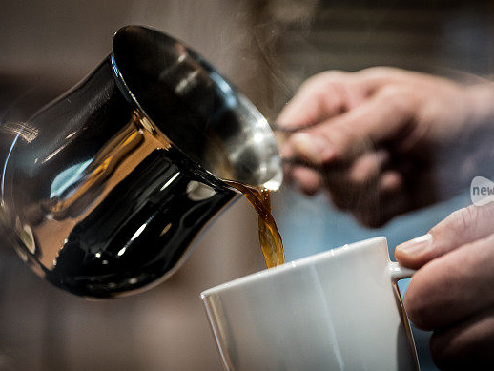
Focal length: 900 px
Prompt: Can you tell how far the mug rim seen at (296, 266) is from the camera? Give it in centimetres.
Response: 34.3cm

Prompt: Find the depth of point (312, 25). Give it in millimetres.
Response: 569mm

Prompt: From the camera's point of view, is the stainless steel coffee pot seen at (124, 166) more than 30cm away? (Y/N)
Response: Y

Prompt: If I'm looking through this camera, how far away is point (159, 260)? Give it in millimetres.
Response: 424mm

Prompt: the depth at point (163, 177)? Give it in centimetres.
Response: 39.7cm

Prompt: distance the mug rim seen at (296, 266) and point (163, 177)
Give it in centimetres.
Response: 8.6cm

